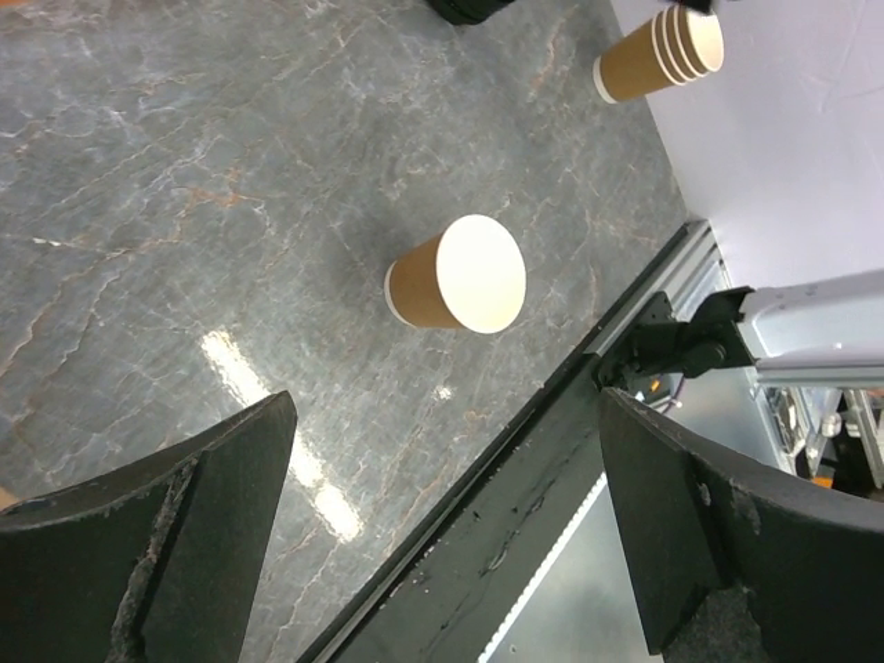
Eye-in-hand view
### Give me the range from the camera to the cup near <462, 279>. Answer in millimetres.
390 millimetres

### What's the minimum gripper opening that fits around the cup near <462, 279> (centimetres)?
11.0 centimetres

